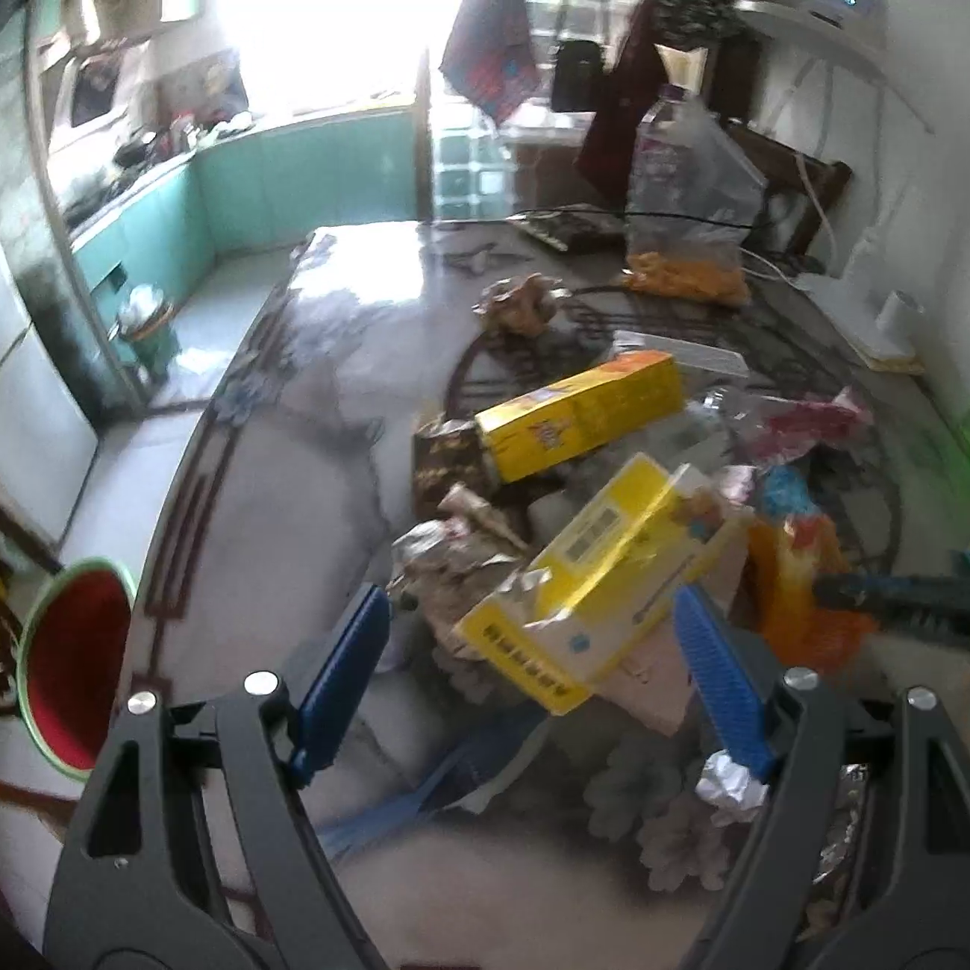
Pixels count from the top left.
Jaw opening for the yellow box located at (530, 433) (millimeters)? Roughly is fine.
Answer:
roughly 48 mm
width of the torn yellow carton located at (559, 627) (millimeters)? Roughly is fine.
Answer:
I'd estimate 68 mm.
